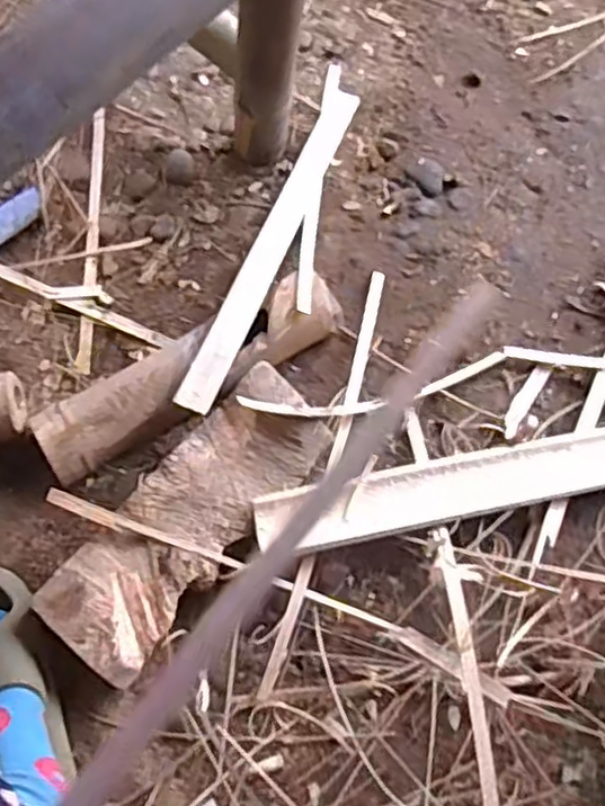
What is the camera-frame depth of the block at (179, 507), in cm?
69.1
